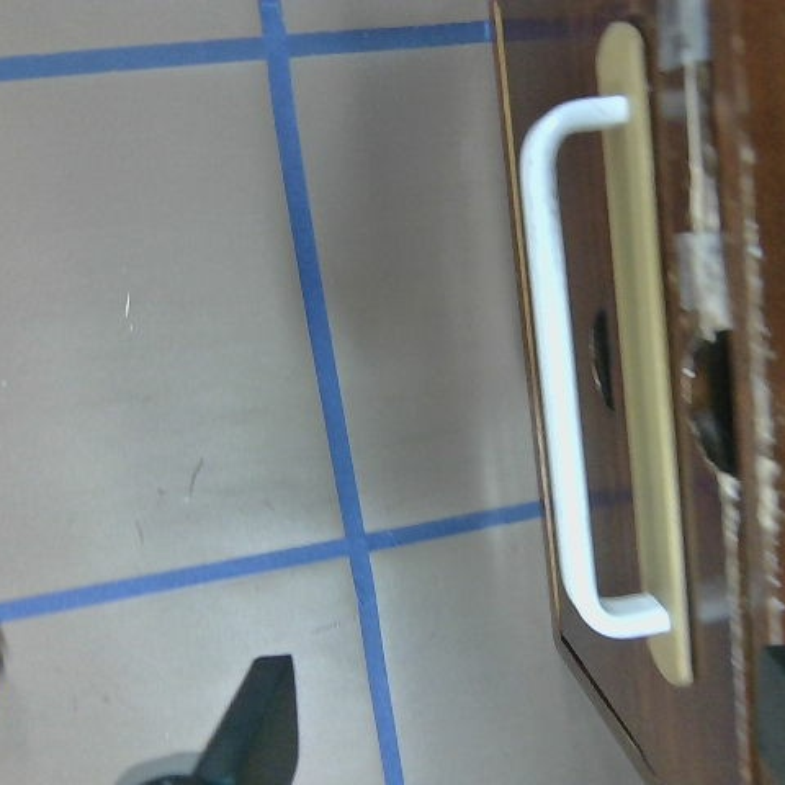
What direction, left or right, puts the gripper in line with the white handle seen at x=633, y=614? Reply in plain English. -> The white handle seen at x=633, y=614 lies to the gripper's right.
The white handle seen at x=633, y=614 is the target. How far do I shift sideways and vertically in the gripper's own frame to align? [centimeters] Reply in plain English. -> To center the white handle seen at x=633, y=614 on the tool axis, the gripper moves 4.2cm right and 2.2cm down.
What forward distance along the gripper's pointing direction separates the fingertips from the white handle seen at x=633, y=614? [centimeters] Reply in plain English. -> The along-axis distance from the fingertips to the white handle seen at x=633, y=614 works out to 8.1cm.
